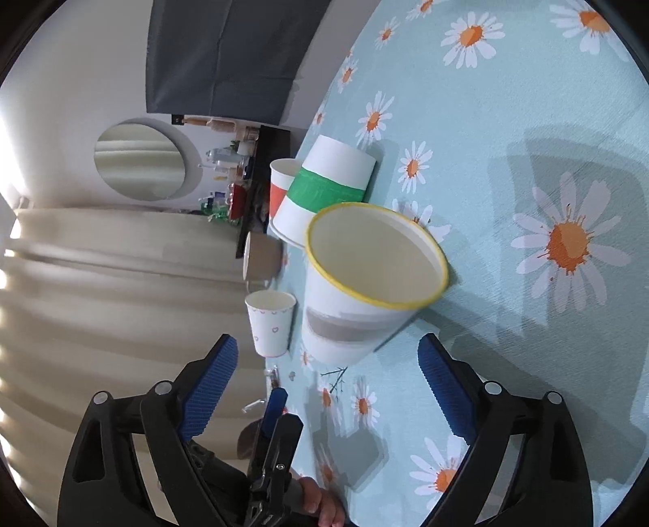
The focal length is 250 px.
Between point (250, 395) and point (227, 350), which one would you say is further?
point (250, 395)

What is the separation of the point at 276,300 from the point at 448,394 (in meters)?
0.31

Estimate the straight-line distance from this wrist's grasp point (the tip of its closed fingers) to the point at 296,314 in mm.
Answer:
240

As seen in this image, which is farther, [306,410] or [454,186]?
[306,410]

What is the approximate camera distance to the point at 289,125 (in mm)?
934

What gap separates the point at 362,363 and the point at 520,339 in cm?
13.3

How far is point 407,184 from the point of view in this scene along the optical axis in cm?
16.0

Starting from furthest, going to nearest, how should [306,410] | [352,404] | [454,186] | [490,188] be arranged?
[306,410]
[352,404]
[454,186]
[490,188]

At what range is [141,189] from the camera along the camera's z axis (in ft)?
3.71

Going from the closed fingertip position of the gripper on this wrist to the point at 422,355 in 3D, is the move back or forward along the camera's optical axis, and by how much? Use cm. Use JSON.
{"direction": "back", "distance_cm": 2.1}

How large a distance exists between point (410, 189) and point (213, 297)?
4.046 ft

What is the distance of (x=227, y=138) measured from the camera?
3.119 ft

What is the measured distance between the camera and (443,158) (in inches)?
5.06

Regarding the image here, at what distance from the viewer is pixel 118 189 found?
106.5 cm

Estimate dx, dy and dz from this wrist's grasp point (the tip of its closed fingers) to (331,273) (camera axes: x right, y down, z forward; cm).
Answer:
(0.2, -3.5, -1.4)

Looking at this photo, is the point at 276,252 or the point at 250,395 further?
the point at 250,395

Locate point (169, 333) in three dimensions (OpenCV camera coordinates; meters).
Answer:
(-0.773, 0.313, 1.051)

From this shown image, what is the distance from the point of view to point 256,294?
378mm

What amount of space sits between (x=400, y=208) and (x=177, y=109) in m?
1.08

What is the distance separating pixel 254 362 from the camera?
1.20 m

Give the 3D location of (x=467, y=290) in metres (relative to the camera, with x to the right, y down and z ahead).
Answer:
(0.072, 0.010, 0.111)

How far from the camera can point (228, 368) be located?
0.10 meters

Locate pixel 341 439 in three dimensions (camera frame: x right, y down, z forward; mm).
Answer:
(17, 165, 203)

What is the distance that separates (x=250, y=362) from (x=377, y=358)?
1175 millimetres

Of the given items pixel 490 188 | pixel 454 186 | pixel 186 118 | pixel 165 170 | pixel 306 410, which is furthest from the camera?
pixel 165 170

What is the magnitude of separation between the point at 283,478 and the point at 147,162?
4.647 feet

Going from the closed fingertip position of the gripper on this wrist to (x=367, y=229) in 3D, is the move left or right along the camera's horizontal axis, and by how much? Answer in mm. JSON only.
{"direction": "right", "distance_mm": 23}
